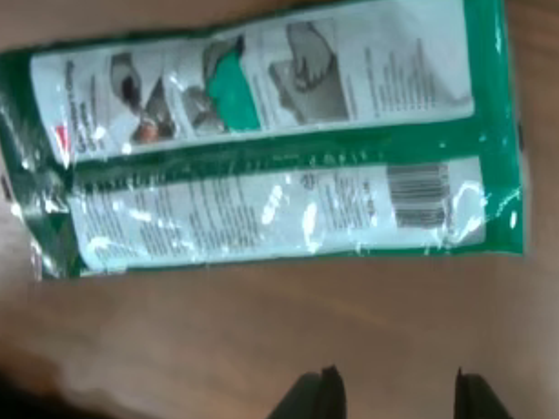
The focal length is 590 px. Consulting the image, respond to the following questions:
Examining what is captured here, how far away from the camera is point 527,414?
33.4 cm

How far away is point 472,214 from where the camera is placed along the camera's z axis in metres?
0.283

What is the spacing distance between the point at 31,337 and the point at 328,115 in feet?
0.923

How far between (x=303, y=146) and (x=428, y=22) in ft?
0.282

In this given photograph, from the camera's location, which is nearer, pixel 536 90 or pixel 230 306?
pixel 536 90

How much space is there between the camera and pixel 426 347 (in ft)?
1.120

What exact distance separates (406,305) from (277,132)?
12.5cm

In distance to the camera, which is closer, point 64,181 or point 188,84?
point 188,84

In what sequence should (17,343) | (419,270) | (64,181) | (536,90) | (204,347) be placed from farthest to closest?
(17,343), (204,347), (64,181), (419,270), (536,90)

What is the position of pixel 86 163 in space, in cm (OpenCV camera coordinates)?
(-10.5, -2.6, 35.2)

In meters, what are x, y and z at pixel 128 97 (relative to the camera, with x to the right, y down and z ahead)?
(-0.078, -0.060, 0.331)

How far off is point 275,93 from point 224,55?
0.105 feet

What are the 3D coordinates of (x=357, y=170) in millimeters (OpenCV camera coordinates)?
(40, -19, 292)

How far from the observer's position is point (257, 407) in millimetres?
401

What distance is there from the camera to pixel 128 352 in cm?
42.1

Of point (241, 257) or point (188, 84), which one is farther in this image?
point (241, 257)

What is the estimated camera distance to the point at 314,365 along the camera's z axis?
14.72 inches

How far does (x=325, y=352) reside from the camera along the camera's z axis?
0.368 meters

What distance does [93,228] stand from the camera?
36.4cm

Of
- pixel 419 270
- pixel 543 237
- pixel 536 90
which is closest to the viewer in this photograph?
pixel 536 90

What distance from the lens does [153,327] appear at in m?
0.406

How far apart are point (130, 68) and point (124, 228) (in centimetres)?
9.0

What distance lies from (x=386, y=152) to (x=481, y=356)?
0.455ft
